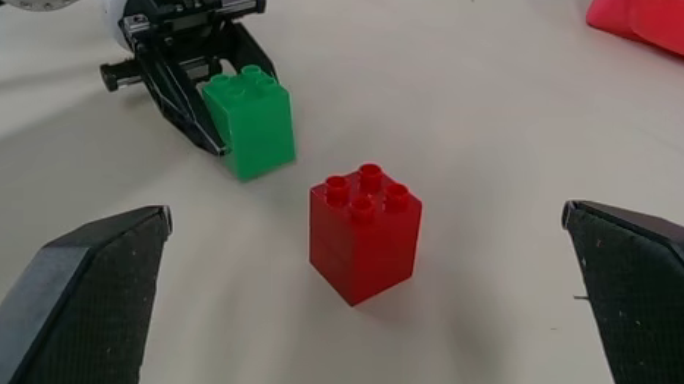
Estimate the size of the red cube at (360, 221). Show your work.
Physical size ~ 4.9 cm
Edges: (338, 176), (392, 285)
Apparent size = sqrt((392 - 338)**2 + (285 - 176)**2) = 122 px
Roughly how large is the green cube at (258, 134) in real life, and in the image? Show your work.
Physical size ~ 4.8 cm
Edges: (239, 75), (270, 168)
Apparent size = sqrt((270 - 239)**2 + (168 - 75)**2) = 98 px
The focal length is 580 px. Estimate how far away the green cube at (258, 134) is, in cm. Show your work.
Distance from the camera = focal length * physical size / apparent size = 580 * 4.8 / 98 = 28.4 cm
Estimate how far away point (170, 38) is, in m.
0.311
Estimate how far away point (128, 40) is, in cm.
31.0
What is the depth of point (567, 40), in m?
0.465
